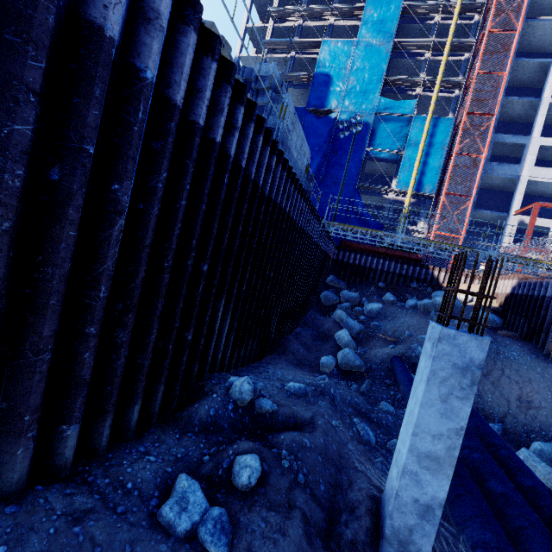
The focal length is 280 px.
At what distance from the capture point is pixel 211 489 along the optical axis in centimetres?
376

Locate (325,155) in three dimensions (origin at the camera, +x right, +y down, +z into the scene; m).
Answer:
(5.76, -13.98, 32.06)

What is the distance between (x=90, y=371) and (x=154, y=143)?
2.79 m

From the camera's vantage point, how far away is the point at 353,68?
103 ft

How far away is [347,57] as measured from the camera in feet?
104

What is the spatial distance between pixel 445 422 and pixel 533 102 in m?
39.9

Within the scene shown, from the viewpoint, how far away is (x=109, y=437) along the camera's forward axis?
3.91 m

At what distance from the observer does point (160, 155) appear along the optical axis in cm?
341

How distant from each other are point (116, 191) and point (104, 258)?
74cm

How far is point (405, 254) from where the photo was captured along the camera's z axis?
947 inches

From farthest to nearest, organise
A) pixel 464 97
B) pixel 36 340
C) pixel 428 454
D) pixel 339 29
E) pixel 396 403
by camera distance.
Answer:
1. pixel 339 29
2. pixel 464 97
3. pixel 396 403
4. pixel 428 454
5. pixel 36 340

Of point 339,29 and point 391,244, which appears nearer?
point 391,244

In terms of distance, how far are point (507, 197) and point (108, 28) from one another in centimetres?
4148

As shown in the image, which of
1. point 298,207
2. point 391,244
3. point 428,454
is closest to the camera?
point 428,454

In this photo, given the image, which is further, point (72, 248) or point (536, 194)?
point (536, 194)

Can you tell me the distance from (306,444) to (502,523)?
3567 mm

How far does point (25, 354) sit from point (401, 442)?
4.98m

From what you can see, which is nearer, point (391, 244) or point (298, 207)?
point (298, 207)

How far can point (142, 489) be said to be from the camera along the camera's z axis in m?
3.41

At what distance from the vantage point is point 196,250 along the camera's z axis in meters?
4.81

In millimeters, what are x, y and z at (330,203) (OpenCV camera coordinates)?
(6319, -8309, 31844)

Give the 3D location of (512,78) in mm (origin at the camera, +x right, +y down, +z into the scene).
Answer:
(26646, -22181, 31062)

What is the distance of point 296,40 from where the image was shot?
111ft
